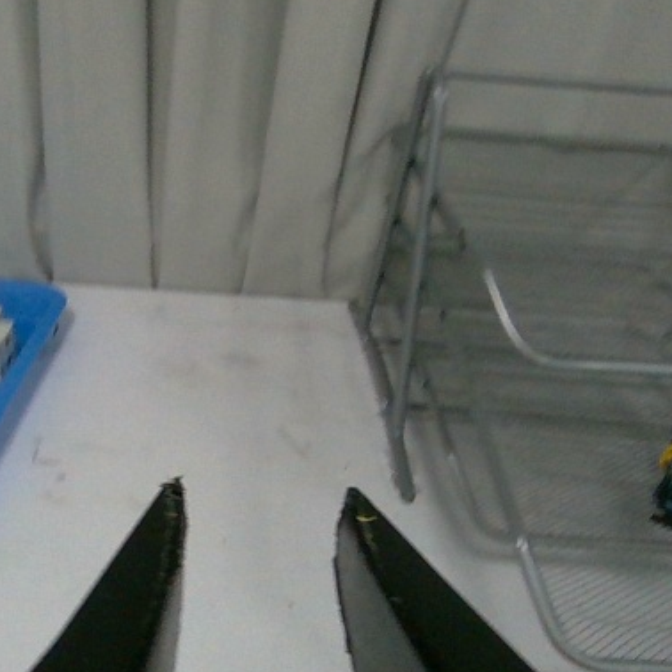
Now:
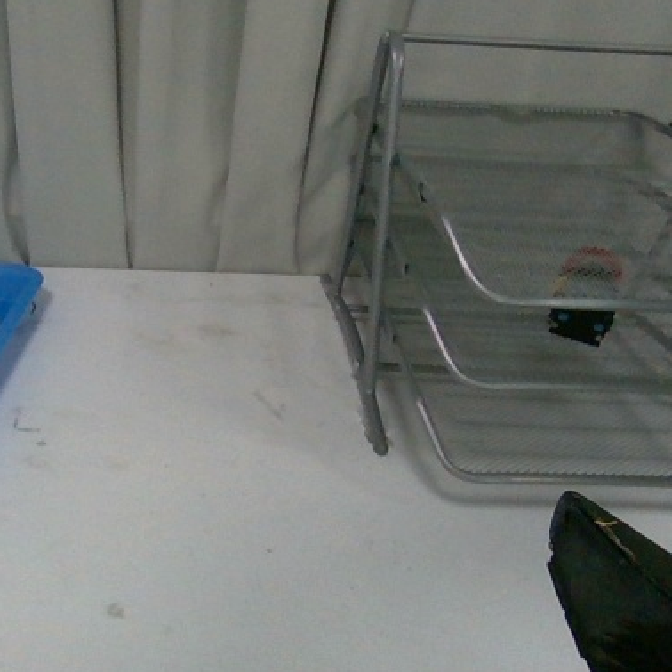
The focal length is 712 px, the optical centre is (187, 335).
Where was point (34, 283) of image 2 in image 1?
[58, 305]
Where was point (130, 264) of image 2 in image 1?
[155, 284]
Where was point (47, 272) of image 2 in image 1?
[70, 292]
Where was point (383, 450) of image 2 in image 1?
[410, 498]
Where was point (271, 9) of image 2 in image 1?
[309, 34]
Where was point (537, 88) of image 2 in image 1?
[583, 120]
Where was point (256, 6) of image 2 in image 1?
[295, 30]
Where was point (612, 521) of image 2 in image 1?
on the gripper
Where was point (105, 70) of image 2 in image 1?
[137, 90]
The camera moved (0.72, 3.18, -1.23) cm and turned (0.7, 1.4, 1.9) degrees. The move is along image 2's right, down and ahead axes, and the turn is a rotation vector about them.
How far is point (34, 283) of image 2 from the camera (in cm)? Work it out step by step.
Same point in image 1: (58, 305)
Lens distortion: small
With the camera's turn undone = (58, 305) rotated by (-0.7, -1.4, -1.9) degrees = (39, 318)
Parallax in y = 318 − 283 = 35 px
Pixels from centre = 318 − 335 = -17 px
Depth = (focal length × move down − pixels from centre × move ahead) ÷ parallax = (712 × 3.18 − (-17) × (-1.23)) ÷ 35 = (2264.16 − 20.91) ÷ 35 = 2243.25 ÷ 35 = 64.1 cm
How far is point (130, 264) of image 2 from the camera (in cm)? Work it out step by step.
Same point in image 1: (155, 284)
Lens distortion: small
With the camera's turn undone = (155, 284) rotated by (-0.7, -1.4, -1.9) degrees = (136, 294)
Parallax in y = 294 − 264 = 30 px
Pixels from centre = 294 − 335 = -41 px
Depth = (focal length × move down − pixels from centre × move ahead) ÷ parallax = (712 × 3.18 − (-41) × (-1.23)) ÷ 30 = (2264.16 − 50.43) ÷ 30 = 2213.73 ÷ 30 = 73.8 cm
